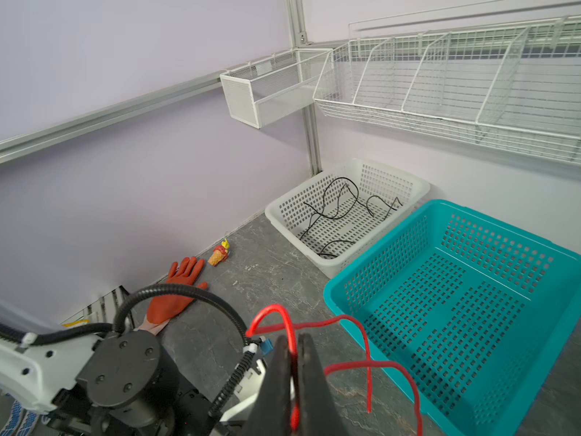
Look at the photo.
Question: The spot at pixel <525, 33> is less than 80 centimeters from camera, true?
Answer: Yes.

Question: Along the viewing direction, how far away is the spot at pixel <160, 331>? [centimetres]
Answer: 55.0 centimeters.

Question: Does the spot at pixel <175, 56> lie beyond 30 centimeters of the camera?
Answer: Yes.

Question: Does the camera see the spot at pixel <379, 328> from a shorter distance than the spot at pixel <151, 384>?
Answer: No.

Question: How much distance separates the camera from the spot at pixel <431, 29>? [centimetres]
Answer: 46.1 centimeters.

